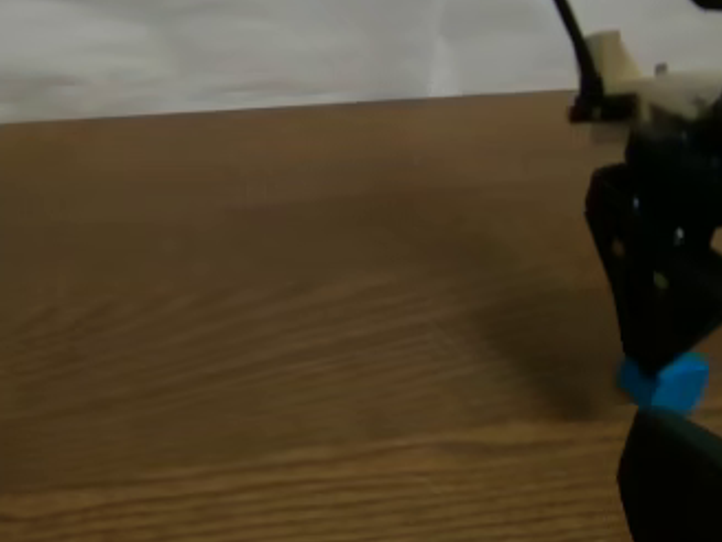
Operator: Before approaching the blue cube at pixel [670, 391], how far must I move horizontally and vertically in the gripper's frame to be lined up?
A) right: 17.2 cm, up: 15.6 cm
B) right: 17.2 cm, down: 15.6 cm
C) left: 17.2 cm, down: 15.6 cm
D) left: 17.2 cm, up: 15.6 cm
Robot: B) right: 17.2 cm, down: 15.6 cm
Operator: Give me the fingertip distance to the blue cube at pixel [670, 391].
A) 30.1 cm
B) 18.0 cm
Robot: A) 30.1 cm
